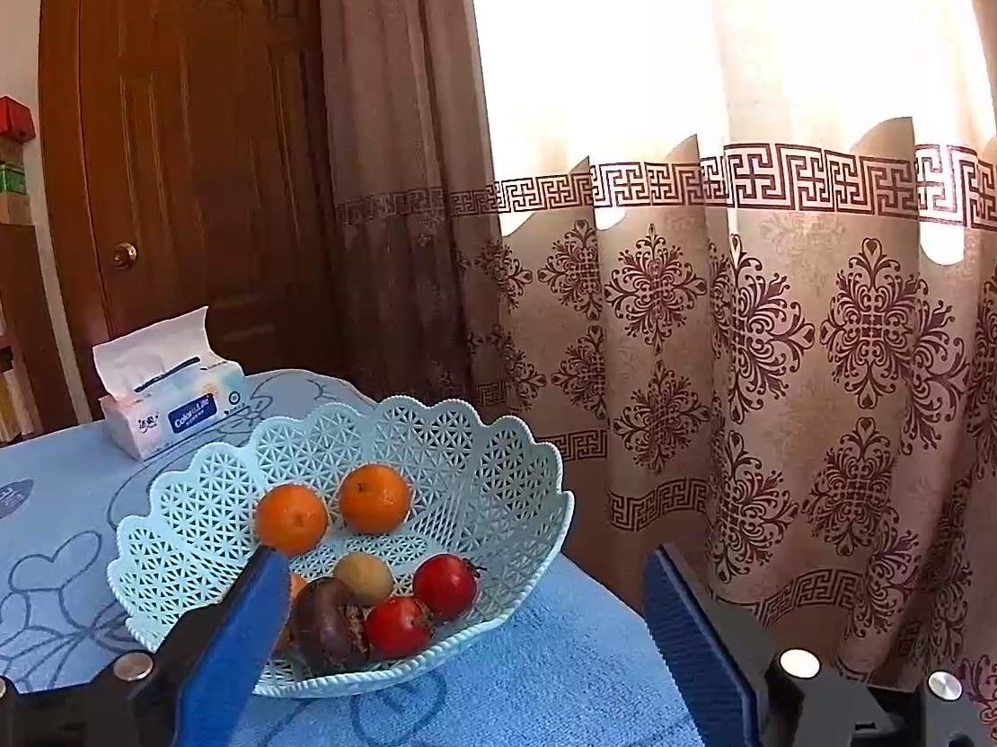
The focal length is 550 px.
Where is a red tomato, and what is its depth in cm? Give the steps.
Position in the image: (445, 581)
Endpoints: (424, 561), (470, 607)
Size in pixels = √((470 − 424)² + (607 − 561)²) = 65 px
Real size ≈ 2.9 cm
Depth = focal length × real size / size in pixels = 550 × 2.9 / 65 = 24.5 cm
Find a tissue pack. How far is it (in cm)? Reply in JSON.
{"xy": [164, 378], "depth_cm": 45.6}
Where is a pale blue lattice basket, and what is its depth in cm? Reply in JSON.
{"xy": [489, 500], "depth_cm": 29.1}
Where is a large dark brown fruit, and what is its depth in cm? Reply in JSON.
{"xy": [330, 637], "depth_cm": 19.4}
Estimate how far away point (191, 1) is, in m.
1.056
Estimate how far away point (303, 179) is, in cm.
134.2
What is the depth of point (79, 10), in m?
0.932
